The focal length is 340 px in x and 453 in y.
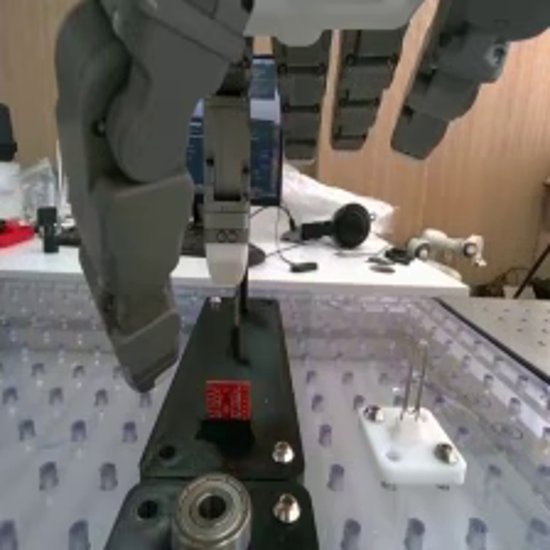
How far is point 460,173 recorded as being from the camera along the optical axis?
2.710 metres

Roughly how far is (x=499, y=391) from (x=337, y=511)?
0.148m

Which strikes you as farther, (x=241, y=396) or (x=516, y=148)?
(x=516, y=148)

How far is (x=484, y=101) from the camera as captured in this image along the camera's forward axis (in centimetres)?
264.3

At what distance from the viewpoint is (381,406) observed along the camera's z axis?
0.196 meters

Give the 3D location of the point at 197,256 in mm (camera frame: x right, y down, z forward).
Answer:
(-189, -30, 787)

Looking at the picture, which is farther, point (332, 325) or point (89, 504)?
point (332, 325)

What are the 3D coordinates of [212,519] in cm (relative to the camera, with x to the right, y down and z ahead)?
(-2.1, 5.8, 10.5)

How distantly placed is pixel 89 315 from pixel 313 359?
194mm

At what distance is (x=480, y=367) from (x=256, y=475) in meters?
0.192

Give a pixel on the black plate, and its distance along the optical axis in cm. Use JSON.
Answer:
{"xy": [273, 359], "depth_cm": 22.0}

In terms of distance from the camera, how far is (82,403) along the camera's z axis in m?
0.184

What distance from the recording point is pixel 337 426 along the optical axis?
179 mm

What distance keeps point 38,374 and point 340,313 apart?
9.49 inches

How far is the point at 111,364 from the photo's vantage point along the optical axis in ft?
0.727

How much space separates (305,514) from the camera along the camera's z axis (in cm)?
12.1

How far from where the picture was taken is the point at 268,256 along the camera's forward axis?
32.58 inches

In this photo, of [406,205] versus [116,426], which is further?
[406,205]
